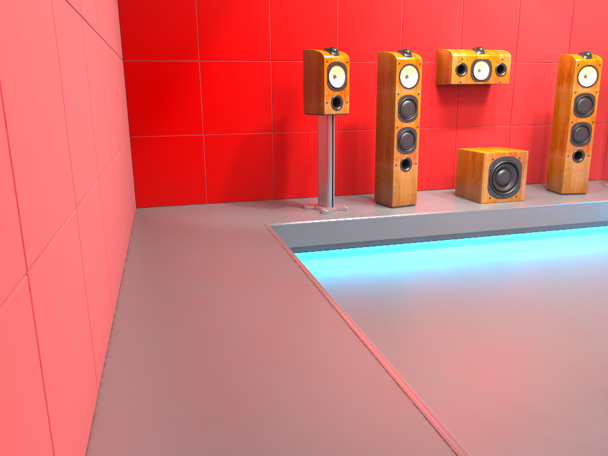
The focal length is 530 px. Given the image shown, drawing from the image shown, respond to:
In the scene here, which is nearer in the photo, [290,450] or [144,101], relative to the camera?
[290,450]

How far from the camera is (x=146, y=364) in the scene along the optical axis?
154 cm

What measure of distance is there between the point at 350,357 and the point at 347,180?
265 centimetres

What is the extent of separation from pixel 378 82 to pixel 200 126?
4.18 feet

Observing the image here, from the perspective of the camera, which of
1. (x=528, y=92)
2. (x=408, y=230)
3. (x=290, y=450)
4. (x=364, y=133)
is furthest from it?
(x=528, y=92)

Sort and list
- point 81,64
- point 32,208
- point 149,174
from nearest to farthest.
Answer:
point 32,208, point 81,64, point 149,174

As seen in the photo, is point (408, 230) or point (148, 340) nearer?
point (148, 340)

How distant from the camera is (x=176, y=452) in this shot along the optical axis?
1.15 meters

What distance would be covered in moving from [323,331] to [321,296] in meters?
0.31

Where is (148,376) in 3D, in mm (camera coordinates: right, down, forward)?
(-434, 415, 1470)

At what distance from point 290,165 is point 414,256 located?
1.19 meters

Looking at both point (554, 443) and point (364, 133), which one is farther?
point (364, 133)

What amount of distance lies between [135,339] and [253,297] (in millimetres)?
502

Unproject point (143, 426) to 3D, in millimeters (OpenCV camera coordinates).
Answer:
(-380, 470, 1247)

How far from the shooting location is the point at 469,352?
2.11 metres

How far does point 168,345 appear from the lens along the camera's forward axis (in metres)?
1.66

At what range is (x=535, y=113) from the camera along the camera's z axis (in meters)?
4.39

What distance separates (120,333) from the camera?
1.74m

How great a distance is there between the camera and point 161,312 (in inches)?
75.4

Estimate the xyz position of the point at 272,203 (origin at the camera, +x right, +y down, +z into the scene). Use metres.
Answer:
(-0.23, -0.18, 3.84)

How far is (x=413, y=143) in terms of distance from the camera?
3.59 metres

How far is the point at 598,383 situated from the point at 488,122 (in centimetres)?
284

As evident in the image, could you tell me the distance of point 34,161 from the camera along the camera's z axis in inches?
34.9
